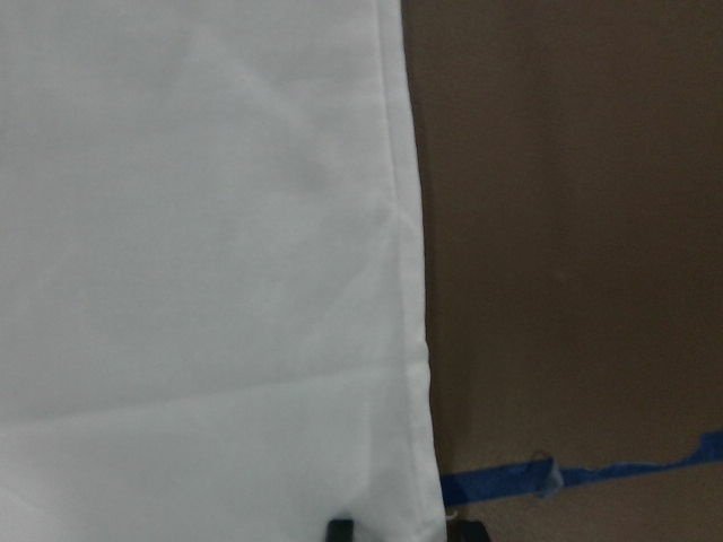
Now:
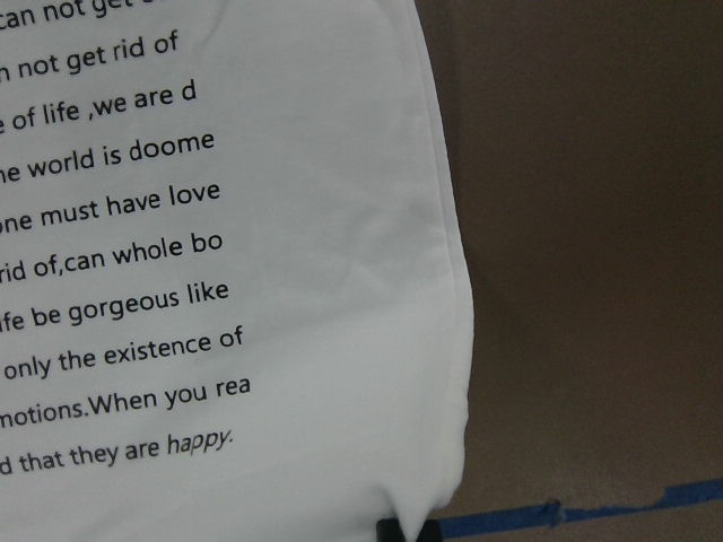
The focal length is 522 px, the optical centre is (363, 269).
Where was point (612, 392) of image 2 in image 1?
[643, 289]
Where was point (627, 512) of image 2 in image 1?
[645, 471]
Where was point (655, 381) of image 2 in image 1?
[705, 274]
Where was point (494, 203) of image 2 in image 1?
out of view
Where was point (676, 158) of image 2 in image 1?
out of view
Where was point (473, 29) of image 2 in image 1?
out of view
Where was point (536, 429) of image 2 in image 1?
[526, 345]
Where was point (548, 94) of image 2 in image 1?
out of view
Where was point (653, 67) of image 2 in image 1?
out of view
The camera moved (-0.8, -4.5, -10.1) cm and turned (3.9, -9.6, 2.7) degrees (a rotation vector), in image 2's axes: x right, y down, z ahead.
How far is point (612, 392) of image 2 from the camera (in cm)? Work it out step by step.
Match in image 1: (643, 289)
Lens distortion: small
Corrected for the turn = (643, 289) rotated by (-3.9, 9.6, -2.7) degrees = (771, 312)
Disparity in x = 771 - 612 = 159 px
Pixels from centre = 771 - 363 = 408 px
Depth = (focal length * move right - pixels from centre * move ahead) / disparity = (522 * (-0.8) - 408 * (-10.1)) / 159 = (-417.6 - (-4120.8)) / 159 = 3703.2 / 159 = 23.3 cm
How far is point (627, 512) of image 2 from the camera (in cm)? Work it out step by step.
Match in image 1: (645, 471)
Lens distortion: small
Corrected for the turn = (645, 471) rotated by (-3.9, 9.6, -2.7) degrees = (794, 523)
Disparity in x = 794 - 627 = 167 px
Pixels from centre = 794 - 363 = 431 px
Depth = (focal length * move right - pixels from centre * move ahead) / disparity = (522 * (-0.8) - 431 * (-10.1)) / 167 = (-417.6 - (-4353.1)) / 167 = 3935.5 / 167 = 23.6 cm
